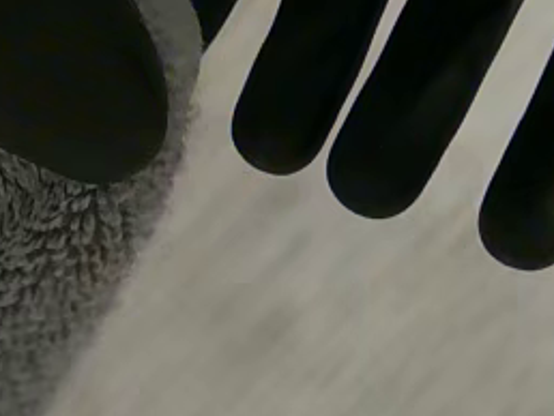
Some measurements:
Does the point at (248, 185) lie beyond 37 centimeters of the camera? yes
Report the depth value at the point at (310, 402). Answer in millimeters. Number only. 508
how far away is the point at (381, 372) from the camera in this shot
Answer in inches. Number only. 20
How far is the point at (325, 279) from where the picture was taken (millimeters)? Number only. 526
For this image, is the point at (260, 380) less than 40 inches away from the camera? yes
